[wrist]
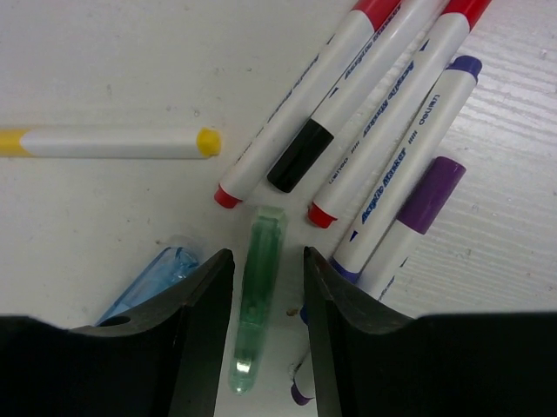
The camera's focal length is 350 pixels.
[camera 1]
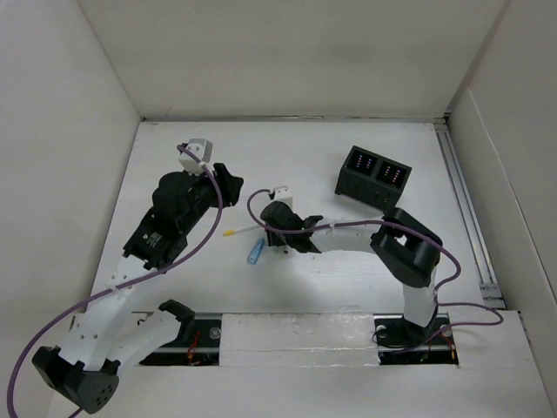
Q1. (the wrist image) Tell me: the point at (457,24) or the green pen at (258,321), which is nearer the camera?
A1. the point at (457,24)

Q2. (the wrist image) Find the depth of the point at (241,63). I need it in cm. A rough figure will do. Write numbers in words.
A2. fourteen centimetres

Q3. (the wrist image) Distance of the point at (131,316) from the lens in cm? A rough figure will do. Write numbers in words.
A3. eight centimetres

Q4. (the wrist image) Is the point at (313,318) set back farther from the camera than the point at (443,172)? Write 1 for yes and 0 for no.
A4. 0

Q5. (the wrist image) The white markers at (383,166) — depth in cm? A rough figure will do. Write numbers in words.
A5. fourteen centimetres

